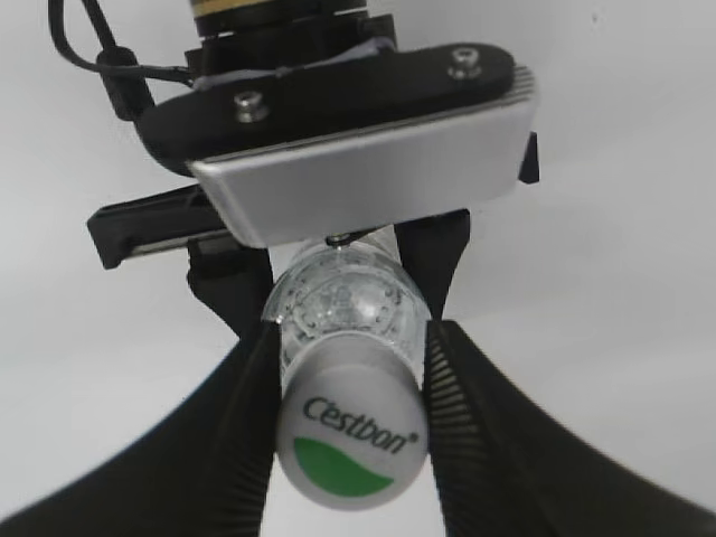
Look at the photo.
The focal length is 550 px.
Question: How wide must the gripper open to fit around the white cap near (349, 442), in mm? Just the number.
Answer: 29

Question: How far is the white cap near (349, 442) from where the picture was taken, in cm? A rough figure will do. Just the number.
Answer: 11

